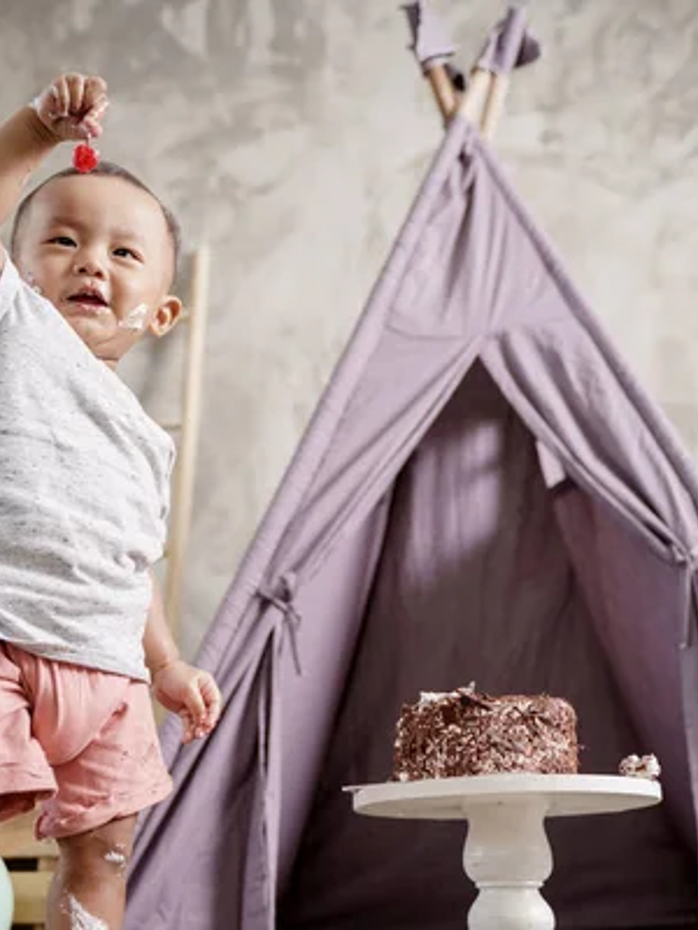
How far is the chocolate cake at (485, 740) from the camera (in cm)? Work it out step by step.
Endpoints: (395, 735), (577, 727)
True size ≈ 24.3 cm
Size in the image = √((577 - 395)² + (735 - 727)²) = 182 px
Focal length ≈ 1340 px
Depth = focal length × true size / size in the image = 1340 × 24.3 / 182 = 178.9 cm
